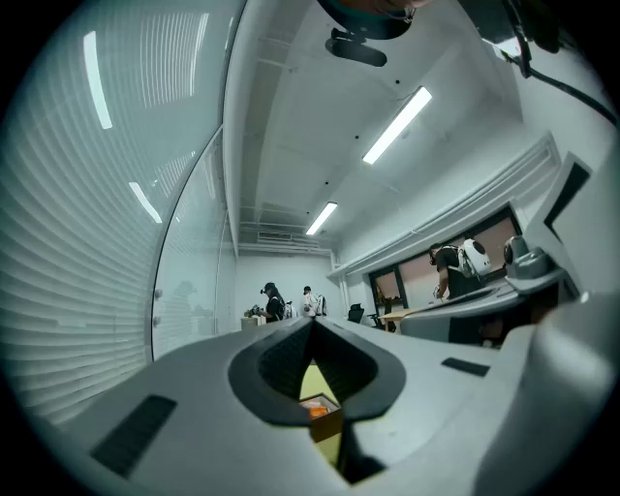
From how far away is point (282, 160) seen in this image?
6.857 feet

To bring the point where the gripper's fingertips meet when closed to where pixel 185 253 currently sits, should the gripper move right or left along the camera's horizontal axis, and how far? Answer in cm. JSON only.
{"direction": "left", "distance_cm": 64.8}

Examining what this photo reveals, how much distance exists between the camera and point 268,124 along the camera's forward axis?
157.1 centimetres

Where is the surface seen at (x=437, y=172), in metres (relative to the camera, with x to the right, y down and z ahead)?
(2.055, -1.190, 1.771)

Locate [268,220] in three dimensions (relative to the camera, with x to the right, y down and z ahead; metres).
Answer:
(-0.958, -0.604, 3.290)

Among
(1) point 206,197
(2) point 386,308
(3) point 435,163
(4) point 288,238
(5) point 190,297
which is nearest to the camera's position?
(5) point 190,297

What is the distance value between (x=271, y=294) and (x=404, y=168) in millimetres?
3082

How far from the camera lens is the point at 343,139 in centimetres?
187.1

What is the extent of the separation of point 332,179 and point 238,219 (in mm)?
1999

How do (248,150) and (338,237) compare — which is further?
(338,237)

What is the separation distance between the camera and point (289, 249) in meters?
3.554

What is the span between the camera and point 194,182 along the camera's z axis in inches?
25.05

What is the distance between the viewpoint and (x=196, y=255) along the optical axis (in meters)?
0.777

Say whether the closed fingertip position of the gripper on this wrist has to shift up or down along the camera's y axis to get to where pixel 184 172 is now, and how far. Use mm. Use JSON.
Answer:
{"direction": "up", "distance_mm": 384}

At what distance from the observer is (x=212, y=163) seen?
880 millimetres

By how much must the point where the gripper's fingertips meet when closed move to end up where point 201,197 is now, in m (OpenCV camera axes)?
(-0.706, -0.372, 0.683)

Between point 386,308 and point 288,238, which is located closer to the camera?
point 386,308

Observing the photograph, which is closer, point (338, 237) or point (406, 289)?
point (406, 289)

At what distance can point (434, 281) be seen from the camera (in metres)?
2.049

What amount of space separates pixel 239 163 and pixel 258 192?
0.706m

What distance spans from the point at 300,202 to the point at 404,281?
8.711 feet

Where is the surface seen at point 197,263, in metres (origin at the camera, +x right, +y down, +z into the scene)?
(-0.716, 0.112, 0.790)

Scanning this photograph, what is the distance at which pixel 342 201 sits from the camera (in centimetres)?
293.1

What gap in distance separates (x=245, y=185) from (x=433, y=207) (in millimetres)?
3179

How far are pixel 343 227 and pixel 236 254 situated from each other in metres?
2.619

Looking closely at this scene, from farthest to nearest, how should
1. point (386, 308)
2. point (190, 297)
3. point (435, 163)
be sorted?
point (386, 308) > point (435, 163) > point (190, 297)

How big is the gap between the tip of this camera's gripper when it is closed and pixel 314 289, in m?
3.656
